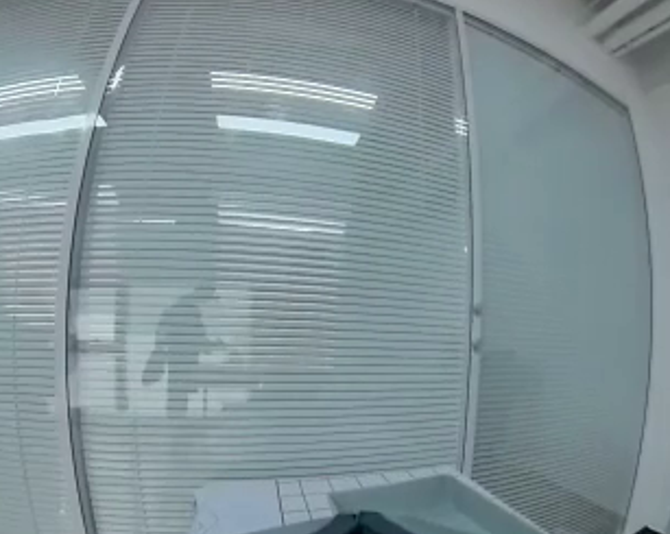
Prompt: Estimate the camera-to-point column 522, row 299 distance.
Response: 0.921 meters.

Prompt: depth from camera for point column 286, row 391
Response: 0.740 meters.

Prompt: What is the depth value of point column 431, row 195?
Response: 0.920 meters.

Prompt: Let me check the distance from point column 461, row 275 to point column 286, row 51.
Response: 0.816 meters.

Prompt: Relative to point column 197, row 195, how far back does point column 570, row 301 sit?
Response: 0.171 meters.

